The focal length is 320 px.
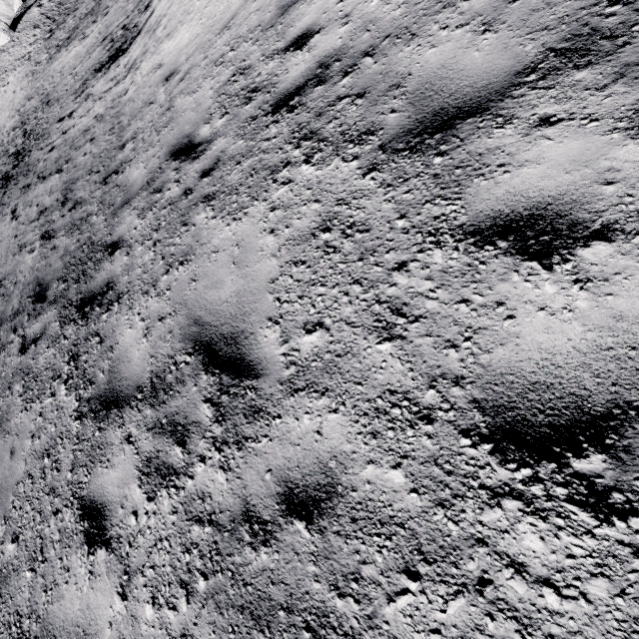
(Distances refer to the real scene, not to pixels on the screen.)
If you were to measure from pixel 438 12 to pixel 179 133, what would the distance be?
4.51 meters

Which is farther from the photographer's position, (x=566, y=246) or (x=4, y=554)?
(x=4, y=554)

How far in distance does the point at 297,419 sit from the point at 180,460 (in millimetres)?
1185

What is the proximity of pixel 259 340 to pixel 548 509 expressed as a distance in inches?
79.7

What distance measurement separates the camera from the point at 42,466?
3707 mm

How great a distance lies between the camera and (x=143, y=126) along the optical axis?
725cm

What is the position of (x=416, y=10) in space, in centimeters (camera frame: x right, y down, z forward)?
(90, -286, 296)

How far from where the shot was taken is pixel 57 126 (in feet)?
51.1

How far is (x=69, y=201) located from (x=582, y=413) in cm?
1076

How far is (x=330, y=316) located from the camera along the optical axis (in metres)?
2.30

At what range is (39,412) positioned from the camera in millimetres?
4238

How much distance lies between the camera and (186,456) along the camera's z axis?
8.52 ft

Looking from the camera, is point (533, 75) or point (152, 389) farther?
point (152, 389)

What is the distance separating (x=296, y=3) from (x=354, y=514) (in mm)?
6232

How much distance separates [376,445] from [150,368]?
256cm

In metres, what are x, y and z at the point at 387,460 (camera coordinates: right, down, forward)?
(0.38, 0.78, 1.77)

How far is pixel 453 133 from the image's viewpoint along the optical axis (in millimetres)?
2250

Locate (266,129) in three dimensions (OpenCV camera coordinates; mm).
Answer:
(-632, -2251, 3781)

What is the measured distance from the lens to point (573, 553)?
1278mm

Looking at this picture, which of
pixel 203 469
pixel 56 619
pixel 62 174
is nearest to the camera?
pixel 203 469

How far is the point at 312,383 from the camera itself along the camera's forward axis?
2195mm

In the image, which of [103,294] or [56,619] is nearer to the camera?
[56,619]

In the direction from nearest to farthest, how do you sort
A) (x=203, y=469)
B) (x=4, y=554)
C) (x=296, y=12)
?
(x=203, y=469) < (x=4, y=554) < (x=296, y=12)
